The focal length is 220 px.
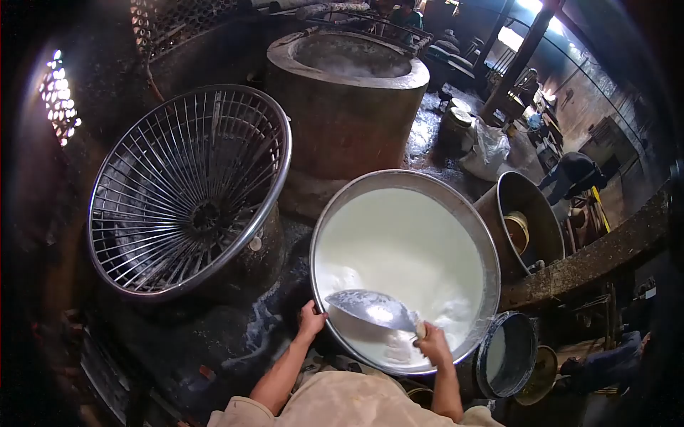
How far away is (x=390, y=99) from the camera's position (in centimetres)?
102.7

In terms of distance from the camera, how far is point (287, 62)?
96.7cm

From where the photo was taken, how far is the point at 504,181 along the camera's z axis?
7.043ft

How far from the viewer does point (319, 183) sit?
146.5 centimetres

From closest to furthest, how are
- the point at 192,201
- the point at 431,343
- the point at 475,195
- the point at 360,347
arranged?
the point at 431,343
the point at 360,347
the point at 192,201
the point at 475,195

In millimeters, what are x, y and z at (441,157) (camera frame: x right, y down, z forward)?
(957, -609, 2107)

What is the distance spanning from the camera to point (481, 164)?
6.510 ft

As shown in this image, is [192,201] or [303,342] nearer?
[303,342]

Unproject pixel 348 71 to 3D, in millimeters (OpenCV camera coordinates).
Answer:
(-10, -847, 1091)

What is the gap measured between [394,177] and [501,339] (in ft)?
3.153

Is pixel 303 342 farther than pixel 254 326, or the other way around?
pixel 254 326

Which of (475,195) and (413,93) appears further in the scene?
(475,195)

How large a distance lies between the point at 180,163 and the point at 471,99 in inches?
175.86

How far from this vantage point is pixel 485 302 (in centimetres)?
73.7

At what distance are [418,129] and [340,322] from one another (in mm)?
2248

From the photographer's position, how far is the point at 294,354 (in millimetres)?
413

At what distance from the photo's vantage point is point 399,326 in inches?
18.42

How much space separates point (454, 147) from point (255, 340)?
8.242 feet

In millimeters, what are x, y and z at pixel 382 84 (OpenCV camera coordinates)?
(174, -692, 1003)

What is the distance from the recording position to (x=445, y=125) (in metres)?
2.186

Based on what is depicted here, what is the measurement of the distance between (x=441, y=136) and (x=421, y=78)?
3.804 feet

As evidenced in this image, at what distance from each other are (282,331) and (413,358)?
825 mm

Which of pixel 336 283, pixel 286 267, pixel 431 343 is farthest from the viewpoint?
pixel 286 267
